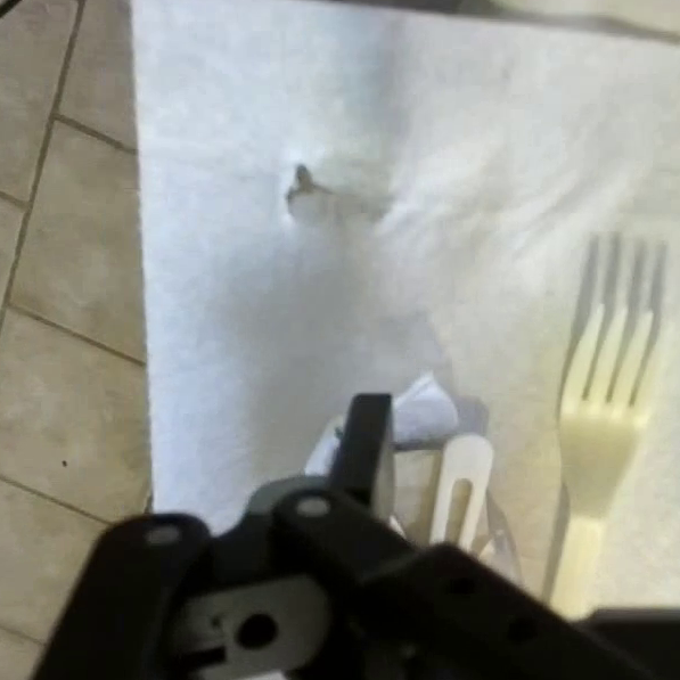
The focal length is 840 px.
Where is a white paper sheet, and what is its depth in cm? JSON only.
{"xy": [223, 297], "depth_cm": 21.2}
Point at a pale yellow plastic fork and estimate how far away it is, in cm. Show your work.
Location: (598, 449)
Endpoints: (558, 418), (644, 430)
Size in pixels = sqrt((644 - 558)^2 + (430 - 418)^2) = 87 px
Real size: about 2.3 cm
Distance = focal length * real size / size in pixels = 840 * 2.3 / 87 = 22.2 cm
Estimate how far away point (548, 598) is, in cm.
25.0
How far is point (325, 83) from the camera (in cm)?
19.3
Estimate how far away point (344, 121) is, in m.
0.197
